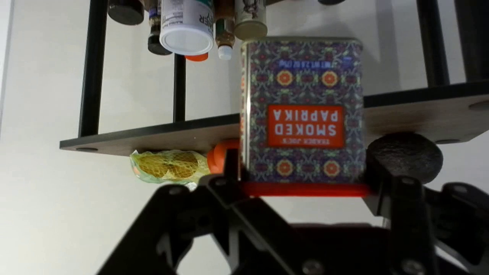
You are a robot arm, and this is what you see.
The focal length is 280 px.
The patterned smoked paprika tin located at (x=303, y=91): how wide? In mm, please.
Looks like 61 mm.
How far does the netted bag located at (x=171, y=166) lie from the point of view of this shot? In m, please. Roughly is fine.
I'd say 0.50 m.
